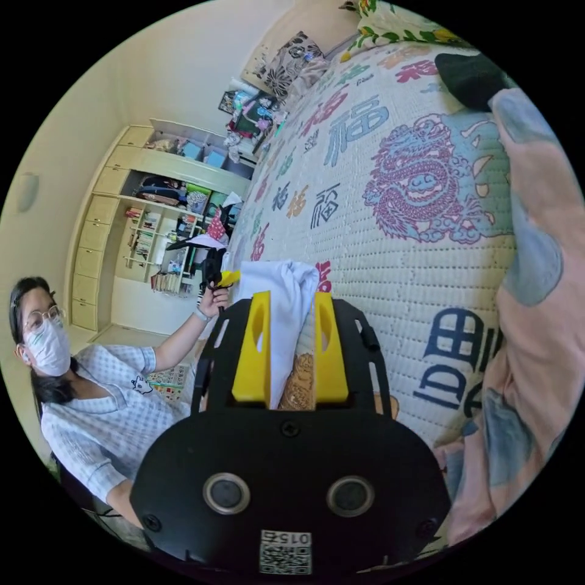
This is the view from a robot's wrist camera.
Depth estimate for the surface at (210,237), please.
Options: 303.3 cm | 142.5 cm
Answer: 142.5 cm
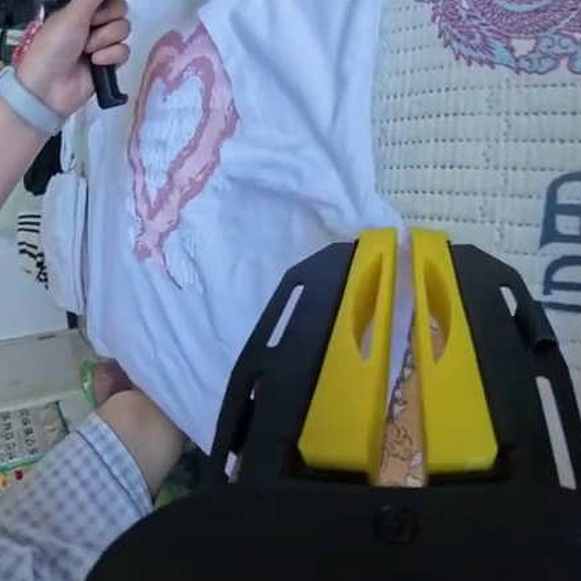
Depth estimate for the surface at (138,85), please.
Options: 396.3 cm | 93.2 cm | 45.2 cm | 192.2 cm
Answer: 45.2 cm
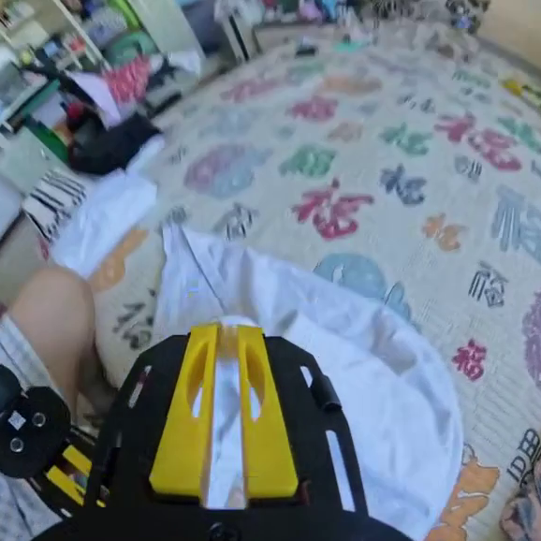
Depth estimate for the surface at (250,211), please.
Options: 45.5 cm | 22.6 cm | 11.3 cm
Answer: 45.5 cm
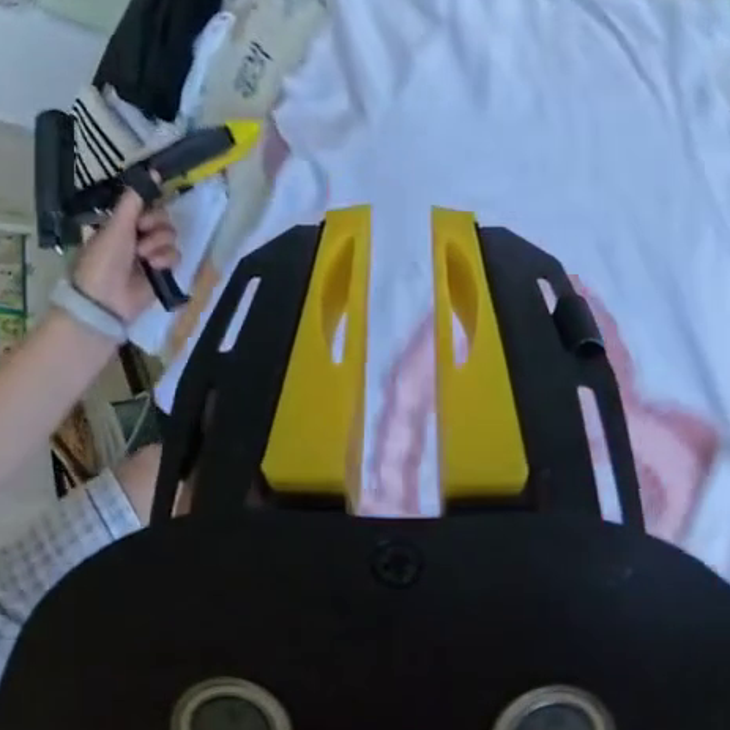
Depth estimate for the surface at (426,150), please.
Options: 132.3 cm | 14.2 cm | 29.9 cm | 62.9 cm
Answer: 29.9 cm
